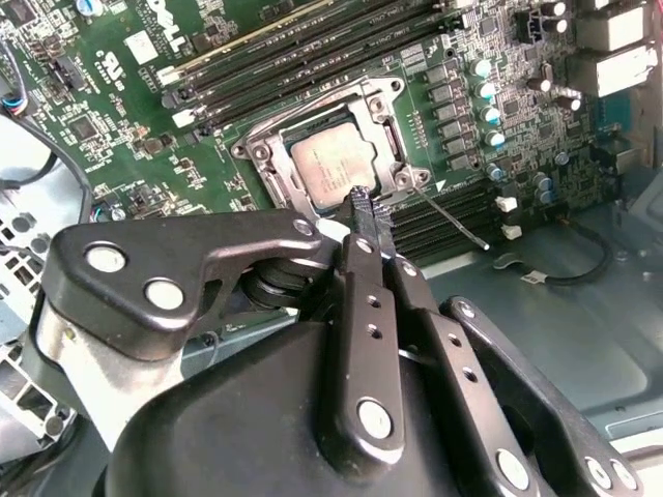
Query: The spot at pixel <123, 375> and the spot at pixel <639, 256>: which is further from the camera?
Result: In terms of distance to the camera, between the spot at pixel <123, 375> and the spot at pixel <639, 256> the larger belongs to the spot at pixel <639, 256>.
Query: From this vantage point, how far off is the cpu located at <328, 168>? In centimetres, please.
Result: The cpu located at <328, 168> has a depth from the camera of 23.5 centimetres.
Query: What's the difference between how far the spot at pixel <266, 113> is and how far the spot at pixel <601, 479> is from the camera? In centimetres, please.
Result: Relative to the spot at pixel <601, 479>, the spot at pixel <266, 113> is further back by 14.9 centimetres.
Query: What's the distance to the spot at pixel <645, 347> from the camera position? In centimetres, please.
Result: The distance between the camera and the spot at pixel <645, 347> comes out to 17.7 centimetres.
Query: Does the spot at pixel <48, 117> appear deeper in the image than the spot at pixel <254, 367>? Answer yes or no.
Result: yes
